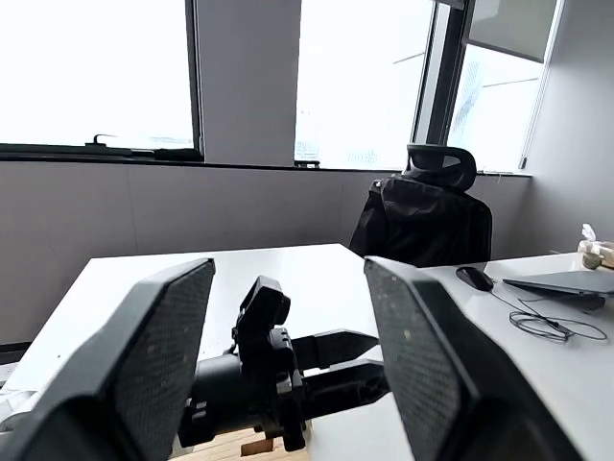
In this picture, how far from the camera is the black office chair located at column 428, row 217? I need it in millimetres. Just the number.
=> 921
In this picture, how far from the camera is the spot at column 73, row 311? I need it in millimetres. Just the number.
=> 562
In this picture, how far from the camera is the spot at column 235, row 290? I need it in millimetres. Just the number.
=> 671
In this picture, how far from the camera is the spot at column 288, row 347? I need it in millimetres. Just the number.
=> 210
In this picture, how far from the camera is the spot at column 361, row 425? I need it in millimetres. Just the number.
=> 369
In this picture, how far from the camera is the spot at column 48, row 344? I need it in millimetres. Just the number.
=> 471
